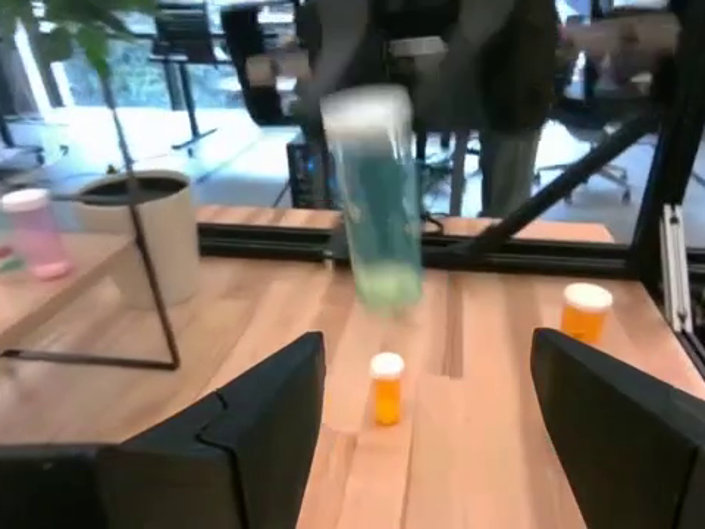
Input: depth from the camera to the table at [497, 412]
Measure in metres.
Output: 0.417
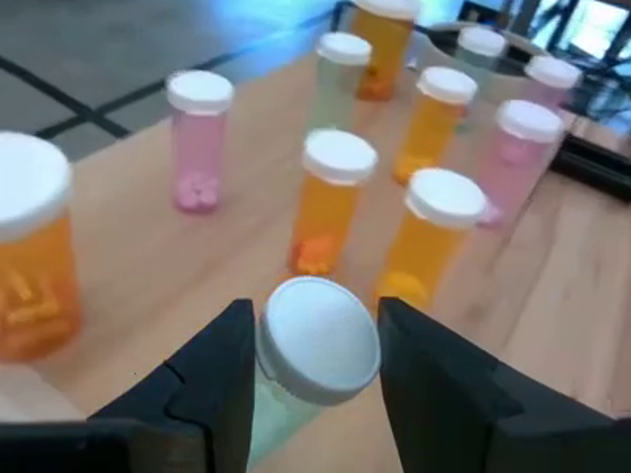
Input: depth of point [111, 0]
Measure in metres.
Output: 3.014
